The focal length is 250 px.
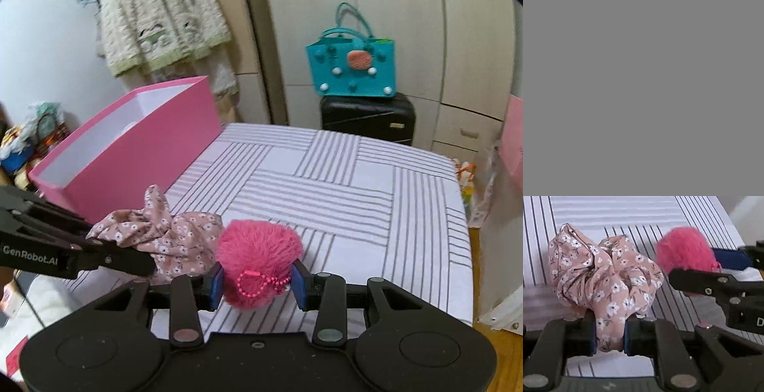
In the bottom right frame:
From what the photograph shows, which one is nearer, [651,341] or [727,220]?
[651,341]

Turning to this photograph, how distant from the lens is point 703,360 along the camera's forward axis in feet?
0.28

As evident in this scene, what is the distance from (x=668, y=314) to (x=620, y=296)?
0.447 feet

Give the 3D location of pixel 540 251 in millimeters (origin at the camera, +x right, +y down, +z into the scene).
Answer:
(-96, -38, 220)

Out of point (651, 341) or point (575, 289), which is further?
point (575, 289)

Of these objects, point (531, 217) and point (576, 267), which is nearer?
point (576, 267)

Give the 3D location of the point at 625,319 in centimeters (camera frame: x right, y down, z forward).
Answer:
(-0.8, 1.2, 12.0)

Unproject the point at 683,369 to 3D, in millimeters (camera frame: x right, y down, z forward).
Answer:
(12, 22, 70)

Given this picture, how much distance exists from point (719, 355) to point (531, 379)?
0.182 ft

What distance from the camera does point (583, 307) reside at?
0.14 meters

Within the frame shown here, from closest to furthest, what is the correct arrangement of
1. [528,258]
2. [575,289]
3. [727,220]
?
[575,289], [528,258], [727,220]

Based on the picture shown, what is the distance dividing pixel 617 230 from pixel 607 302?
16.7 centimetres

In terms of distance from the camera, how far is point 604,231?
0.855ft

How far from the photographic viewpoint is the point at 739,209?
0.89 metres

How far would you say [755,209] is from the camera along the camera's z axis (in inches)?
35.83

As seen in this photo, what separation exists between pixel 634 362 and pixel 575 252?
117 mm

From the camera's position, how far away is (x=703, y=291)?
7.04 inches

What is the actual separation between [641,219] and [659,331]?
0.714ft

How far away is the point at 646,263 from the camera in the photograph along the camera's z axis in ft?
0.48

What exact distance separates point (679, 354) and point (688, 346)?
18 mm

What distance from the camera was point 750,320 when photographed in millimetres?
143

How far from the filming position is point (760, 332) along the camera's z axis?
143mm

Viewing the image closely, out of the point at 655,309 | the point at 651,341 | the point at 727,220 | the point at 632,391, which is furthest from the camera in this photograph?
the point at 727,220
